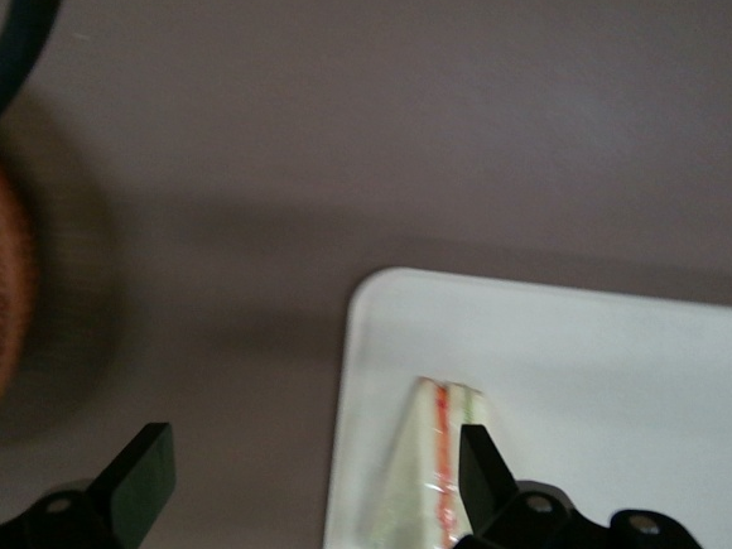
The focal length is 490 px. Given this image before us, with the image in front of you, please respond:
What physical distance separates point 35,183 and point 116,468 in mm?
284

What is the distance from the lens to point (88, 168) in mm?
321

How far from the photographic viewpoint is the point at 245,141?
0.313 meters

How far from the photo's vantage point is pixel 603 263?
32.0cm

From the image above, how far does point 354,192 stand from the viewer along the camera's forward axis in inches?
12.51

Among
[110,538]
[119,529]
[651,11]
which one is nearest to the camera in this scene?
[110,538]

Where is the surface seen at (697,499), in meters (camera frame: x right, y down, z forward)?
(0.238, 0.162, 0.356)

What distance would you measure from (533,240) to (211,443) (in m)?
0.274

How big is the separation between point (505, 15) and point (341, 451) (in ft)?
1.008

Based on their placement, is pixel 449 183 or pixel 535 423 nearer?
pixel 449 183

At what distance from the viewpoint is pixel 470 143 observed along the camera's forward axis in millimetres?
307

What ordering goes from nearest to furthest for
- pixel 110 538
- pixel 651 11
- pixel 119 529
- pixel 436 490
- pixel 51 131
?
pixel 110 538
pixel 119 529
pixel 651 11
pixel 51 131
pixel 436 490

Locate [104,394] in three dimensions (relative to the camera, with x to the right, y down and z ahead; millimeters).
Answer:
(-195, 90, 360)

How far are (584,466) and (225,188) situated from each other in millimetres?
319

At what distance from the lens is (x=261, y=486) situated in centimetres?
37.3

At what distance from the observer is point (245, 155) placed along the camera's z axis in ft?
1.035

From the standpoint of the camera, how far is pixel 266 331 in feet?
1.125

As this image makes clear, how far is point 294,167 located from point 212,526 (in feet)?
0.945

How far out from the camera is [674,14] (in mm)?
285

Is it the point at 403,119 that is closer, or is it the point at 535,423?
the point at 403,119

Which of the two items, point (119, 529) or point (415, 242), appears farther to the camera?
point (415, 242)

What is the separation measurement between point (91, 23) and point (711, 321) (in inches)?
17.41

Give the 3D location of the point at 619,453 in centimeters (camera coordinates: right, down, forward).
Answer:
(18.0, 12.8, 35.0)
